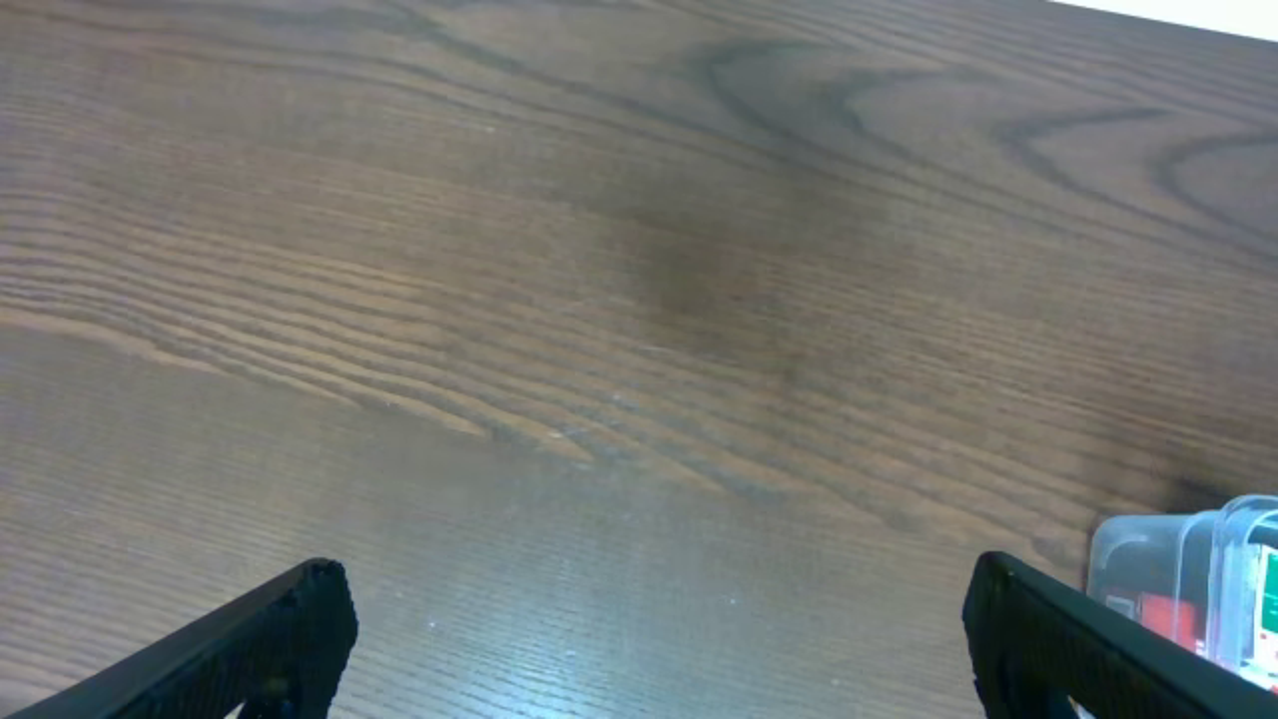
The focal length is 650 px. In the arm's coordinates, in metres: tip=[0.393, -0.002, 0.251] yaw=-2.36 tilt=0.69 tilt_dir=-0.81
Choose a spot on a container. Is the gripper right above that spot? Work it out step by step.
Container: at (1183, 572)
Where the gripper would land: (632, 534)
Error right in the picture ~ 0.255 m
Error up in the picture ~ -0.015 m
Picture right, in the arm's axes = (cos(yaw), sin(yaw)) = (cos(-2.36), sin(-2.36)) = (-0.710, -0.704)
Picture up, in the arm's axes = (-sin(yaw), cos(yaw)) = (0.704, -0.710)
Move = error right * picture right + error up * picture up = 0.255 * (-0.710, -0.704) + (-0.015) * (0.704, -0.710) = (-0.192, -0.169) m
Goal = tip + move = (0.393, -0.002) + (-0.192, -0.169) = (0.201, -0.171) m
Length of the move = sqrt((-0.192)**2 + (-0.169)**2) = 0.256 m
Lined up (within 0.02 m)? 0.256 >= 0.02, so no
